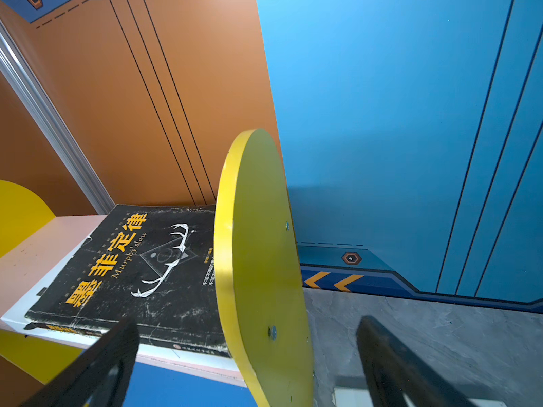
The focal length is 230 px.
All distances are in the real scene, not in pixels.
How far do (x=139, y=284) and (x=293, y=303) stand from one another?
195mm

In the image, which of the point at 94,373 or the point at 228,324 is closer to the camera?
the point at 94,373

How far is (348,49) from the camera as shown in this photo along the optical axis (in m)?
0.37

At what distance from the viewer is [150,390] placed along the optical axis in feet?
1.34

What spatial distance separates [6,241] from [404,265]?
0.83 metres

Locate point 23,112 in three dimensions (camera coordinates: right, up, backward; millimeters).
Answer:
(-636, 219, -511)

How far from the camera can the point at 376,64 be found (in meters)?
0.38

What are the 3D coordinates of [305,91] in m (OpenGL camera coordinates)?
(0.059, 0.190, -0.416)

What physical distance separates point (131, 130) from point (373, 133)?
55.0 cm

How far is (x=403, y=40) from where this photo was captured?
0.35 meters

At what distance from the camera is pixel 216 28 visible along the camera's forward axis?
0.39m

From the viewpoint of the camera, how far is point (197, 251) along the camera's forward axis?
8.66 inches

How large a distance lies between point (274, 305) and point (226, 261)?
0.10 meters

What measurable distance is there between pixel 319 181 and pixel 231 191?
39.7cm

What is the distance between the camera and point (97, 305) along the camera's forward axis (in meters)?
0.19

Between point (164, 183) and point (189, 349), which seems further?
point (164, 183)

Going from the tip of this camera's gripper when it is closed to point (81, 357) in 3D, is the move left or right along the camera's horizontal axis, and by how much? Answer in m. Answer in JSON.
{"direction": "left", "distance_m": 0.048}

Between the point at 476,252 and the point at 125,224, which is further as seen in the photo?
the point at 476,252

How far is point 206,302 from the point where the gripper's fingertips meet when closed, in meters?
0.09

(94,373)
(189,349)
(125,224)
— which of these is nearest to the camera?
(94,373)

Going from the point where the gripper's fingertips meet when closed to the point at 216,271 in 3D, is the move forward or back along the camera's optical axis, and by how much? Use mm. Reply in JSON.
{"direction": "forward", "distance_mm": 35}

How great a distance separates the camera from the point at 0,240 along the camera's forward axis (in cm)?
35.4

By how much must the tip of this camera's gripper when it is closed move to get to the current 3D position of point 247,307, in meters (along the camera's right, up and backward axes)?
(-0.005, -0.015, -0.054)

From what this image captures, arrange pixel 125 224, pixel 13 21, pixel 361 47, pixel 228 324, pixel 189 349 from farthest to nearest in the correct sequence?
pixel 13 21 → pixel 361 47 → pixel 125 224 → pixel 189 349 → pixel 228 324

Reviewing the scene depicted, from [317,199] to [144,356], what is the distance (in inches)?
16.91

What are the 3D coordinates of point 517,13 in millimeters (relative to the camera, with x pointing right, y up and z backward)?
(308, 226, -322)

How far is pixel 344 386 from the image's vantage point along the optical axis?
1.644ft
